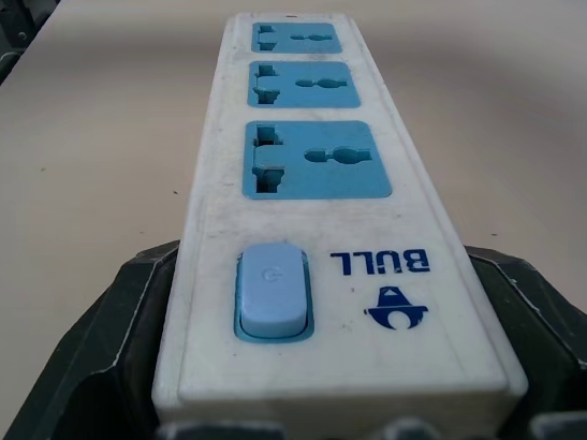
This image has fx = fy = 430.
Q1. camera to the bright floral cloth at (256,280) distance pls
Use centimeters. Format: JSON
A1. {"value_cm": null}

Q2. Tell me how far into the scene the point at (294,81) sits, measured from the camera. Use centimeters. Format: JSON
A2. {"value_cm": 12.6}

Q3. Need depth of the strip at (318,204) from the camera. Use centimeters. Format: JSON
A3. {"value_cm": 8.4}

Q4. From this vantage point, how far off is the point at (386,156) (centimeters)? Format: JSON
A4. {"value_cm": 9.8}

